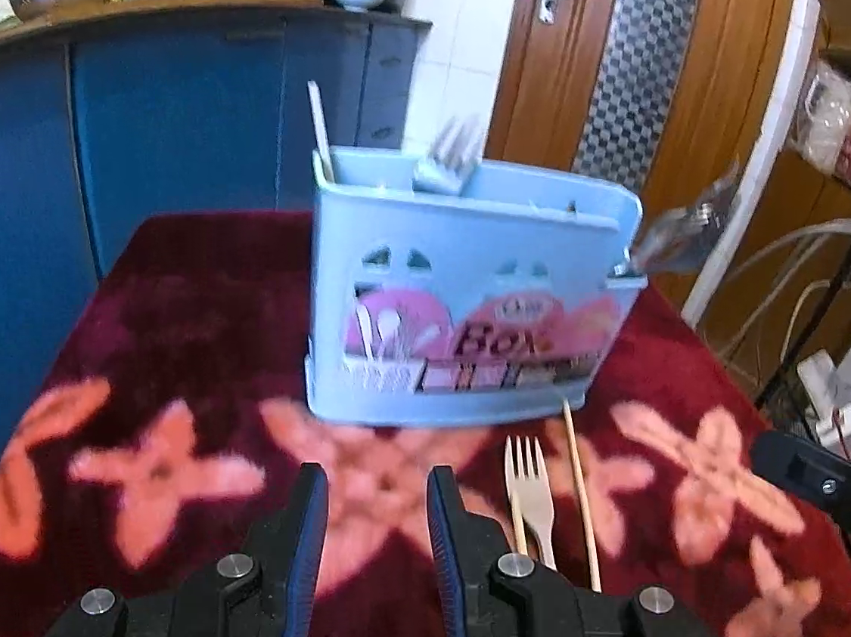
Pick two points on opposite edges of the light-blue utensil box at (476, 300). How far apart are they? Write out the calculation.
Real size: about 15.4 cm
Edge pixels: (471, 424), (482, 163)
Size in the image = sqrt((482 - 471)^2 + (424 - 163)^2) = 261 px
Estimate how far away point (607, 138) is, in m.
1.257
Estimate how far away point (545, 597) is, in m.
0.068
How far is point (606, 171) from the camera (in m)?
1.326
